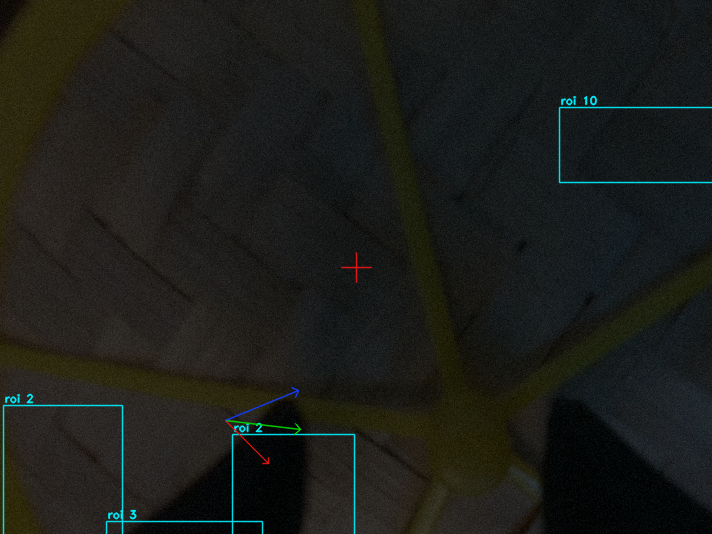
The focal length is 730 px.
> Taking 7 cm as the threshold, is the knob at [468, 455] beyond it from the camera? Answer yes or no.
Yes.
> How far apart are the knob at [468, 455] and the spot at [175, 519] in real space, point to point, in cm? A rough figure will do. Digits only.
5
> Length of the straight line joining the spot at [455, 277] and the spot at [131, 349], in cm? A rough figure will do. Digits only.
6
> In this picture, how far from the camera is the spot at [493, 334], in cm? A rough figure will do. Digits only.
12
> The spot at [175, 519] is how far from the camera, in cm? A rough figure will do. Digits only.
8
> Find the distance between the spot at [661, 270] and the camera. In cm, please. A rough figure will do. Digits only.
12
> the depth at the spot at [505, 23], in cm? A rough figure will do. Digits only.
12
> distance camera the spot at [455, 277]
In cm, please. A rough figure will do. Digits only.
12
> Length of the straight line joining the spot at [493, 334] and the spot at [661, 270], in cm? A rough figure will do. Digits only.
3
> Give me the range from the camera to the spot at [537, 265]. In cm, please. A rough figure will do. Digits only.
12
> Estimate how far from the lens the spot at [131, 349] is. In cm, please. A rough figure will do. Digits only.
14
